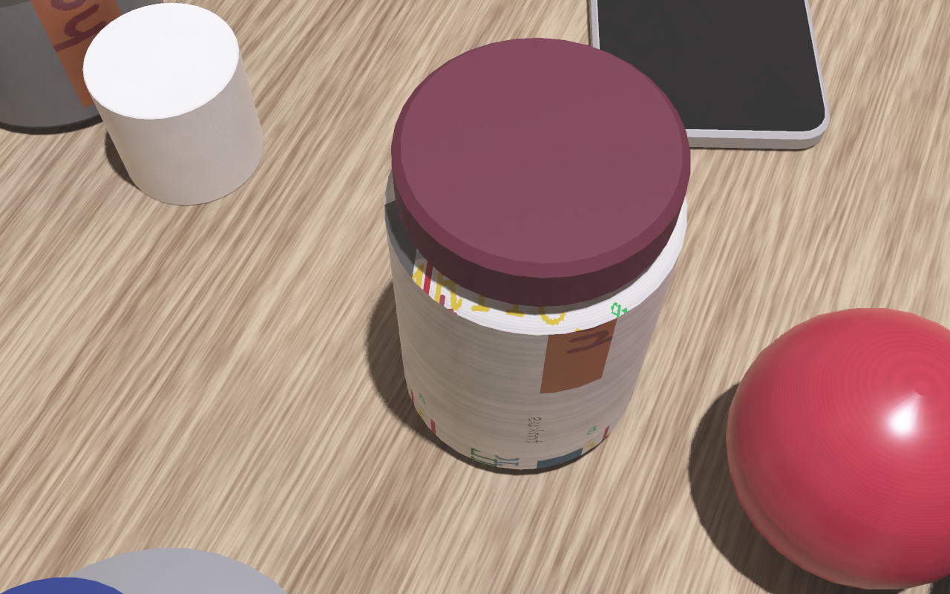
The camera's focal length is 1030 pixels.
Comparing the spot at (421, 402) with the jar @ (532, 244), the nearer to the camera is the jar @ (532, 244).
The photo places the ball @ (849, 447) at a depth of 22 cm.
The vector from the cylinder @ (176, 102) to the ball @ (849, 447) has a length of 20 cm.
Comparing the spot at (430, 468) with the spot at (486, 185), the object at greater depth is the spot at (430, 468).
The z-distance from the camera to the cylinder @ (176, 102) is 29 cm.
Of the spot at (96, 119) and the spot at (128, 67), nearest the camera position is the spot at (128, 67).
